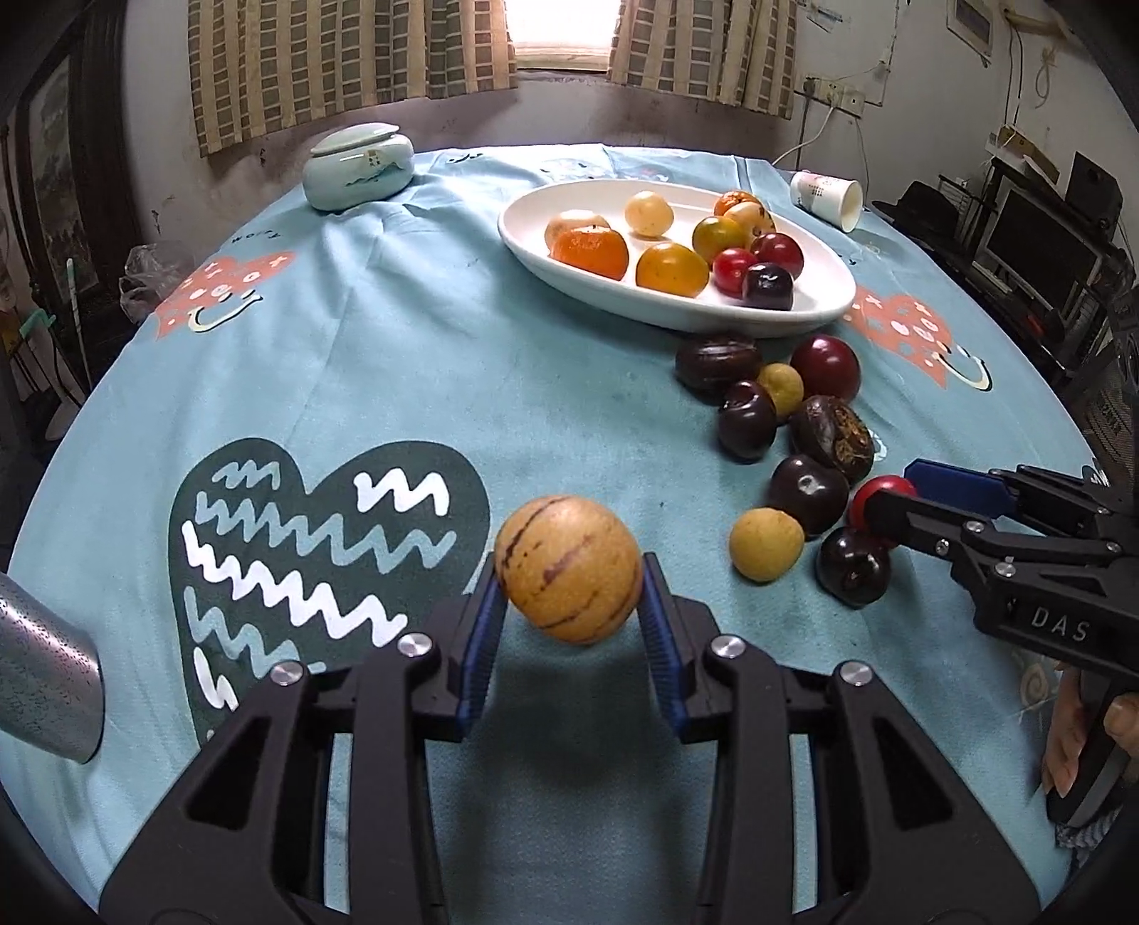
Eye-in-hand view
[INFO] width of the striped yellow melon-like fruit at (567,560): 3.8 centimeters
[INFO] the red fruit at (828,367)/the striped yellow melon-like fruit at (567,560) farther from lens: The red fruit
[INFO] camera-to-white plate at (824,290) distance: 26.3 centimeters
[INFO] estimated 3D distance, the paper cup at (828,197) to the white plate at (824,290): 27.3 centimeters
